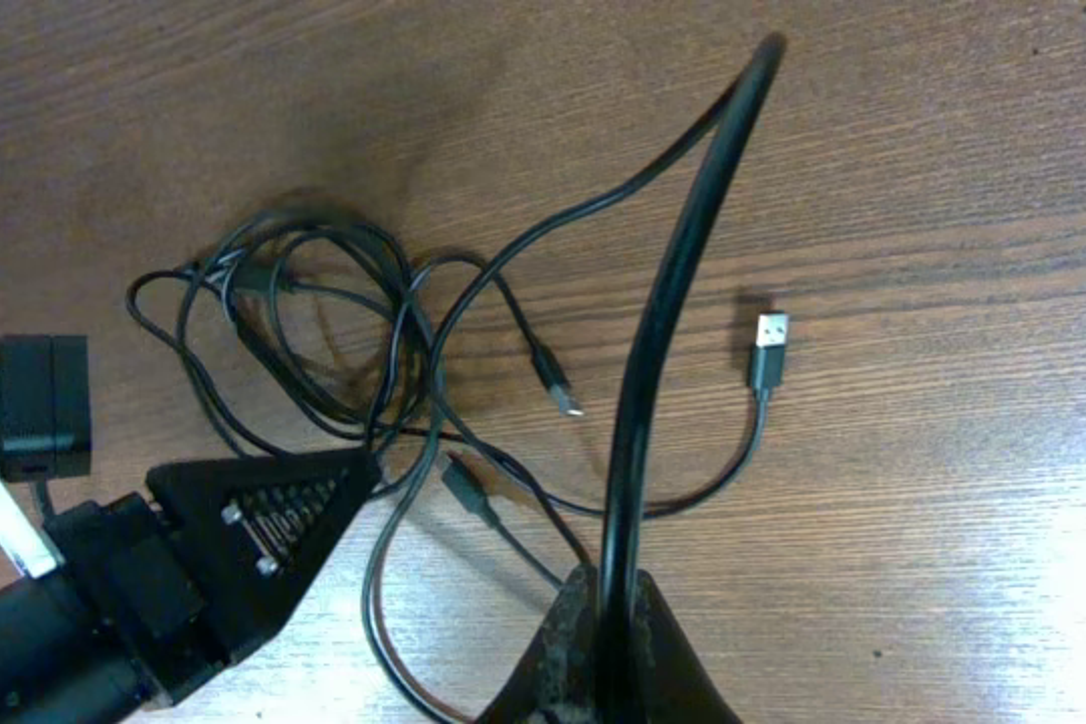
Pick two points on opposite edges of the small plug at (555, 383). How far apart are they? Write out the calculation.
True span: about 3.5 cm
Opposite edges: (535, 343), (571, 415)
Span in pixels = sqrt((571 - 535)^2 + (415 - 343)^2) = 80 px
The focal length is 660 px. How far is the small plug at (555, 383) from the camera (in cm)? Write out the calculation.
Distance from the camera = focal length * true span / span in pixels = 660 * 3.5 / 80 = 28.9 cm
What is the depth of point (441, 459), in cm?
30.4
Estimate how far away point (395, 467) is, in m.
0.31
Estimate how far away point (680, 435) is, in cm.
27.2
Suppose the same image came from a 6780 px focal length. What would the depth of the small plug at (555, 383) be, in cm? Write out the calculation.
Distance from the camera = focal length * true span / span in pixels = 6780 * 3.5 / 80 = 296.6 cm
